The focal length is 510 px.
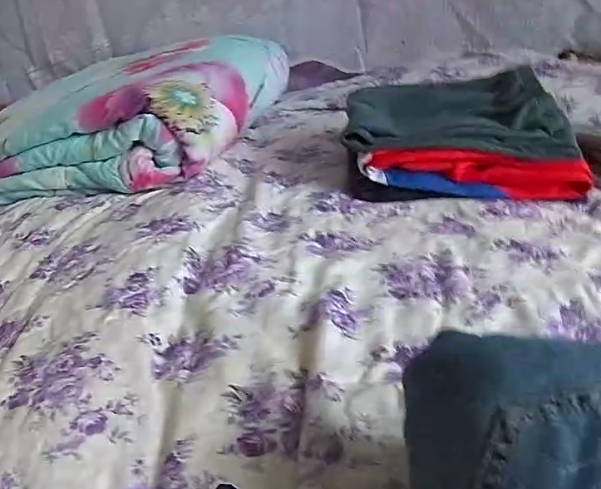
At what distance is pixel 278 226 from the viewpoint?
0.456m

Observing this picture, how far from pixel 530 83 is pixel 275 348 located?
0.410 m

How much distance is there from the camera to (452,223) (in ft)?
1.458

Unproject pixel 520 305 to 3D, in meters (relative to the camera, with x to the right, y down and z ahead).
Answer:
(0.147, 0.038, 0.320)

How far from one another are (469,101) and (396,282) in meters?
0.275

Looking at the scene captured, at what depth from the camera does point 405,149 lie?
48.8 cm

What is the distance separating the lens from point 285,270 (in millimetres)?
387

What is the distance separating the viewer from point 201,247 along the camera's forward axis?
1.374 ft

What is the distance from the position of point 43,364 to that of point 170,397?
94 millimetres

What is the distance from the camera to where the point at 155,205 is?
19.43 inches

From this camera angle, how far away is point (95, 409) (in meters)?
0.255

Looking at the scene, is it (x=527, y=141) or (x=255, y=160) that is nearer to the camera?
(x=527, y=141)

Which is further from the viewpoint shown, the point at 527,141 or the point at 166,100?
the point at 166,100

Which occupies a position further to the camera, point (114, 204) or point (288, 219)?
point (114, 204)

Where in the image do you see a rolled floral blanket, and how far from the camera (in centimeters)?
(121, 127), 54.8 centimeters

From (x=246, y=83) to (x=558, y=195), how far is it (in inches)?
17.14

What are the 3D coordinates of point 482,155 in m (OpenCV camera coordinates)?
(0.174, -0.093, 0.479)

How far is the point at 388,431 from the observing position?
0.234 m
